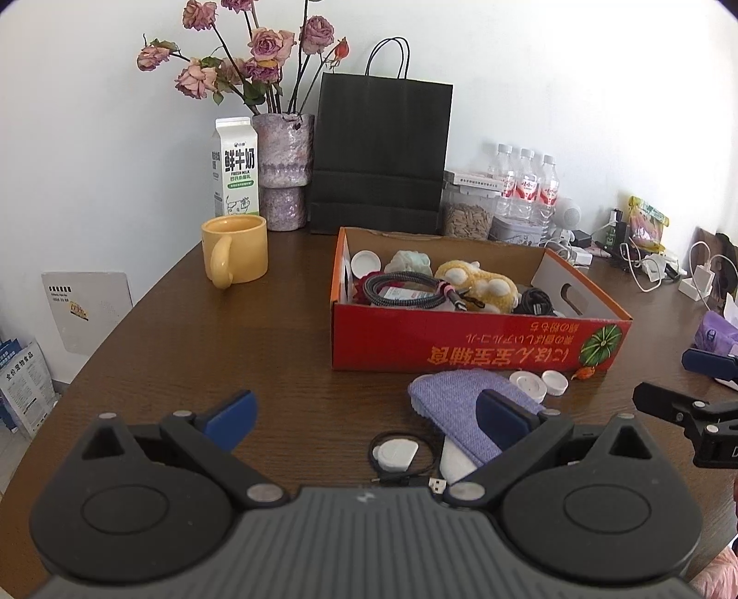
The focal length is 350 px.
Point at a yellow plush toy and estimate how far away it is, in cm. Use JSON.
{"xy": [496, 290], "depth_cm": 36.0}
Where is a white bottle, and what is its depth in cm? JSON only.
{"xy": [526, 179], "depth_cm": 70.3}
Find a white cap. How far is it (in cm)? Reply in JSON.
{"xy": [529, 383], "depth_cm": 29.8}
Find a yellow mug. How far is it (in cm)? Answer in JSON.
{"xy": [234, 240], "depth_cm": 42.0}
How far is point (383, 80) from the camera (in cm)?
55.0
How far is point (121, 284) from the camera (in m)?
0.820
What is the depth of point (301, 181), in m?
0.631
